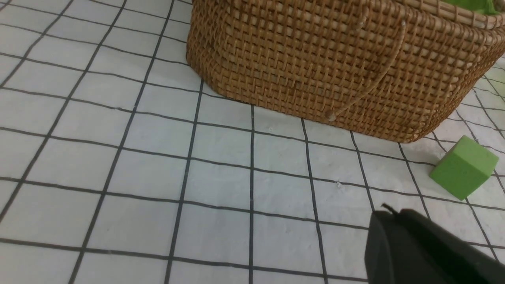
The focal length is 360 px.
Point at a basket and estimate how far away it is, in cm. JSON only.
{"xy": [315, 59], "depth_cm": 27.2}
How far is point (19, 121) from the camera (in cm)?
23.8
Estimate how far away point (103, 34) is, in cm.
32.8
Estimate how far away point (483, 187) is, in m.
0.317
